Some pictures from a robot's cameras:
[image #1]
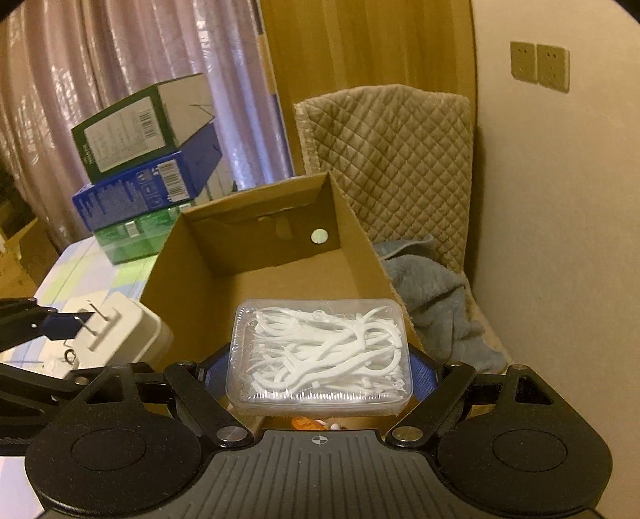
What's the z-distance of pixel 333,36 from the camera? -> 19.0 inches
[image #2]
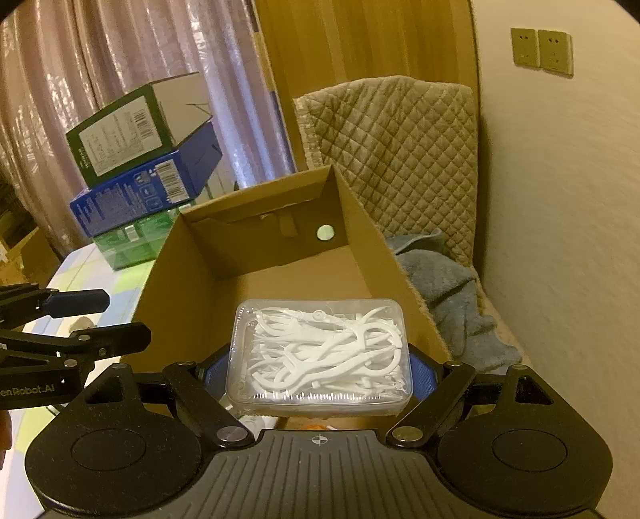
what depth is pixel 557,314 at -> 20.7 inches
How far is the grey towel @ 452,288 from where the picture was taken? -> 23.9 inches
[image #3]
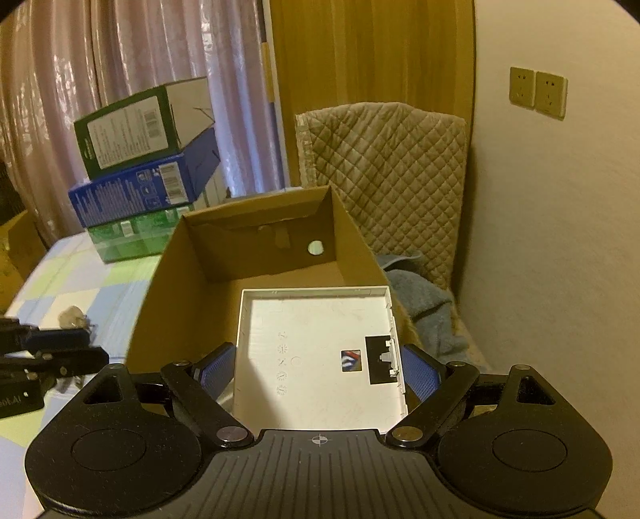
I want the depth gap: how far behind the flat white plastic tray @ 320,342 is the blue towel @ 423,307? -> 20.0 inches
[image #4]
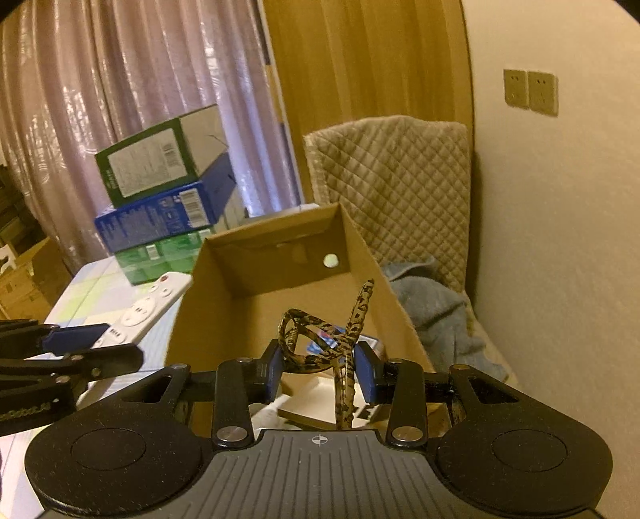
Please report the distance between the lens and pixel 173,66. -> 42.0 inches
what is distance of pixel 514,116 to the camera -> 19.7 inches
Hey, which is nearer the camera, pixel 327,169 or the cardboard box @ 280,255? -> The cardboard box @ 280,255
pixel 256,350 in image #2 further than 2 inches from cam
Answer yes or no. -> Yes
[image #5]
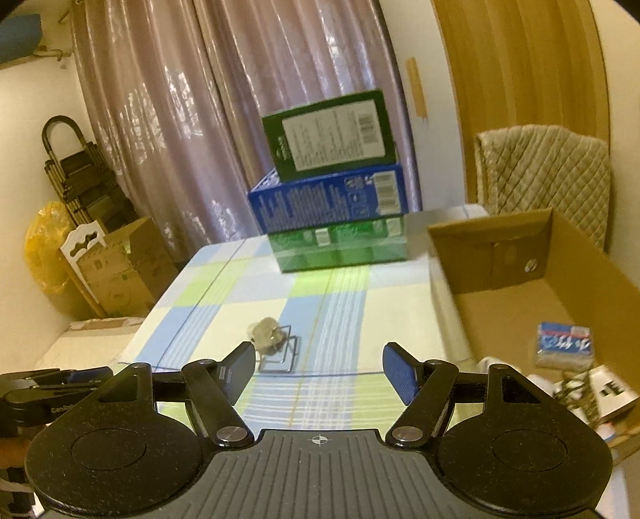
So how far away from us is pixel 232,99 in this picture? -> 48.8 inches
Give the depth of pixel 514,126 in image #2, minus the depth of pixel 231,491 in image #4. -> 18.5 inches
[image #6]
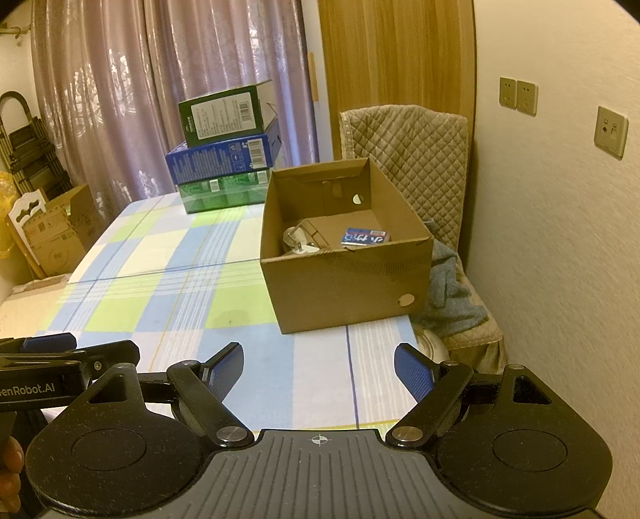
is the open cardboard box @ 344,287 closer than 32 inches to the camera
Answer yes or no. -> Yes
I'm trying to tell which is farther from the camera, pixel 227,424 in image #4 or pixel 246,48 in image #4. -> Pixel 246,48 in image #4
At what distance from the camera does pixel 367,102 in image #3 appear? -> 22.8 inches
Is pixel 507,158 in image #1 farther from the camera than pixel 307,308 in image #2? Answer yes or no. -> Yes
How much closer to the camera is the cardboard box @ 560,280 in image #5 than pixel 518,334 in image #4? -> 13.9 inches
